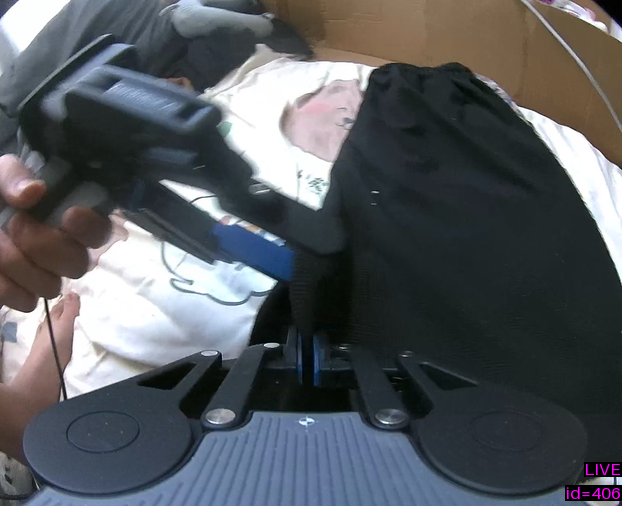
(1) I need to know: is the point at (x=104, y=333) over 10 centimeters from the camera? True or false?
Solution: true
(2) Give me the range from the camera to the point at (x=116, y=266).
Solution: around 30.7 centimeters
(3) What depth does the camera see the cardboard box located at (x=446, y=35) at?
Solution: around 37.9 centimeters
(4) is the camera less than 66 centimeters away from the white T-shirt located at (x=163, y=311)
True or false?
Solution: true
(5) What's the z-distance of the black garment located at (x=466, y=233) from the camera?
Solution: around 23.6 centimeters
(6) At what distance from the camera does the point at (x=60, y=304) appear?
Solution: around 30.2 centimeters
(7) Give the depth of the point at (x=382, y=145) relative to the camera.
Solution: around 30.1 centimeters
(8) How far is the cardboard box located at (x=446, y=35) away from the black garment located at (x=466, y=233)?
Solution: around 45.4 centimeters
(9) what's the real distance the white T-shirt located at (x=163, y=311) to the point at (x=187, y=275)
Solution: around 4.6 centimeters
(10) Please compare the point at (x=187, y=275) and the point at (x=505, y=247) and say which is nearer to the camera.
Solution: the point at (x=505, y=247)
